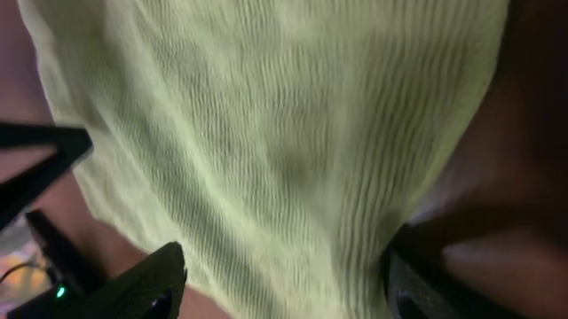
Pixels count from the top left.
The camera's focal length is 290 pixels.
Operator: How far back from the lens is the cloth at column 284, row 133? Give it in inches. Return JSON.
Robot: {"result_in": 3.9}
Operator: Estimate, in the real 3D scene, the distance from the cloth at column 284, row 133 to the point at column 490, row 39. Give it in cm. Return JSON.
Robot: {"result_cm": 6.0}
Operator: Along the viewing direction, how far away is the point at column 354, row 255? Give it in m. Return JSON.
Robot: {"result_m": 0.096}
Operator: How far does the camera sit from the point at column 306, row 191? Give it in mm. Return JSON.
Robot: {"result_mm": 102}
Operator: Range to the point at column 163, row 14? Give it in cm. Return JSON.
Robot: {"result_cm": 11.7}
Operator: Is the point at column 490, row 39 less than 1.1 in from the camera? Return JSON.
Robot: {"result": false}
